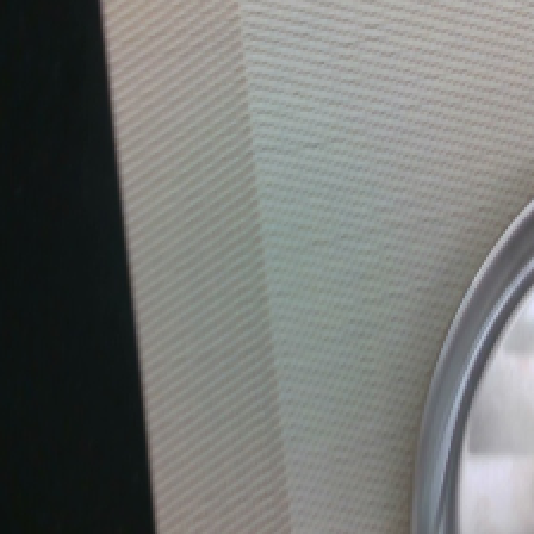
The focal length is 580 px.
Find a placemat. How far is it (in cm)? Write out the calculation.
Pixel: (334, 239)
Edges: (132, 266), (477, 266)
Apparent size = 477 − 132 = 345 px
Actual size ≈ 11.0 cm
Depth = focal length × actual size / apparent size = 580 × 11.0 / 345 = 18.5 cm
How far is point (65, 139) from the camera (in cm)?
18.6
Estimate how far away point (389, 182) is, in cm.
18.8
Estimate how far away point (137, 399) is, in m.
0.184
